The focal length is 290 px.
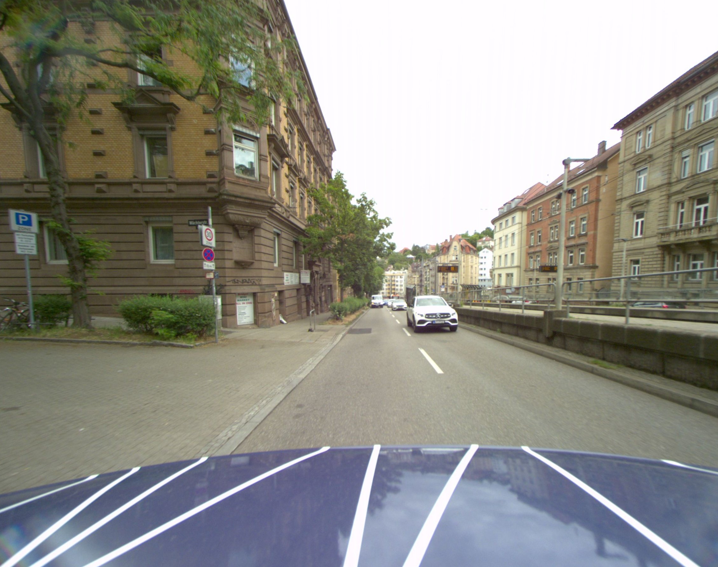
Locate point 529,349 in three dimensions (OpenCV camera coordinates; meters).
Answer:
(4.81, 1.85, 7.69)

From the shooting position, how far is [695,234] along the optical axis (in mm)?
19159

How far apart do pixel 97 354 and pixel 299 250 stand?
13035 millimetres

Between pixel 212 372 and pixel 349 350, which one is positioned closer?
pixel 212 372

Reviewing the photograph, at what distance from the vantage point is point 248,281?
13.3 m

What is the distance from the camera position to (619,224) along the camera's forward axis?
87.3ft

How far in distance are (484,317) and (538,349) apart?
4.15 m

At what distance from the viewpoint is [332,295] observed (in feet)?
107

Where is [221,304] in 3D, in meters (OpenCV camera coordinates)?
(-5.69, 0.90, 12.41)

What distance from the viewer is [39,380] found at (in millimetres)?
5672

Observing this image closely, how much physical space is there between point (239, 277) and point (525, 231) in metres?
48.0

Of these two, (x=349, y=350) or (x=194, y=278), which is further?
(x=194, y=278)

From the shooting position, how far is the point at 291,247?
58.9 ft

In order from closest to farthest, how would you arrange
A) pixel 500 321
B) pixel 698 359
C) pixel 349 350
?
1. pixel 698 359
2. pixel 349 350
3. pixel 500 321

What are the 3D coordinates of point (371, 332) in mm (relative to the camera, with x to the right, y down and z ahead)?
(652, 2433, 14149)

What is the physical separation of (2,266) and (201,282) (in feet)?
27.8

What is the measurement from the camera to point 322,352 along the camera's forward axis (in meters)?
9.09

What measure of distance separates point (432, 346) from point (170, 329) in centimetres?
799

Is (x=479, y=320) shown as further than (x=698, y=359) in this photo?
Yes

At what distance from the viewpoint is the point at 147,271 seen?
12.9m

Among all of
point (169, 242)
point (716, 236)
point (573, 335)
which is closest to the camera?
point (573, 335)

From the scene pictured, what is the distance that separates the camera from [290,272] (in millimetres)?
17779

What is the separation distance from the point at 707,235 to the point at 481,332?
2074 centimetres
